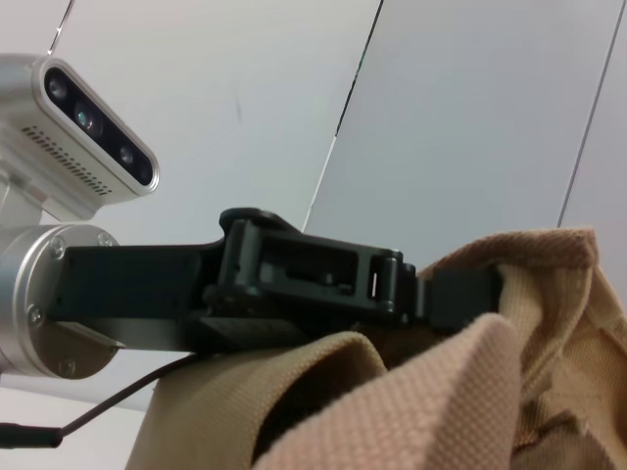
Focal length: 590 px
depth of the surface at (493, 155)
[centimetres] 69.1 centimetres.
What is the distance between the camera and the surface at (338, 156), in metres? 0.908 metres.
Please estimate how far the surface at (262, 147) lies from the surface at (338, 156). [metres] 0.122 metres.
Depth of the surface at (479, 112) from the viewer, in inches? 28.6 inches.
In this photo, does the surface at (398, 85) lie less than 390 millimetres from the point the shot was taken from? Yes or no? No.
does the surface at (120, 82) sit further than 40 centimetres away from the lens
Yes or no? Yes.
